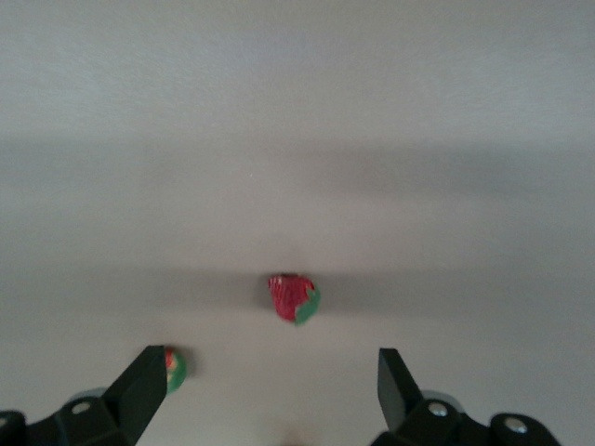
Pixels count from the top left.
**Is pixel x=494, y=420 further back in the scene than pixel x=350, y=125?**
no

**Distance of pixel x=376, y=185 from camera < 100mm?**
no

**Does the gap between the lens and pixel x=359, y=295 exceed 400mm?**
no

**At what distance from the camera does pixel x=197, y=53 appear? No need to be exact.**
about 206mm

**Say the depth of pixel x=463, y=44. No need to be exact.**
about 205mm

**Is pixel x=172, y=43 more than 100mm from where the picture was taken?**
yes

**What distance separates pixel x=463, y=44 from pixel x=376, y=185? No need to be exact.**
about 94mm

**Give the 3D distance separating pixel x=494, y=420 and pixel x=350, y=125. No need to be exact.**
about 167mm

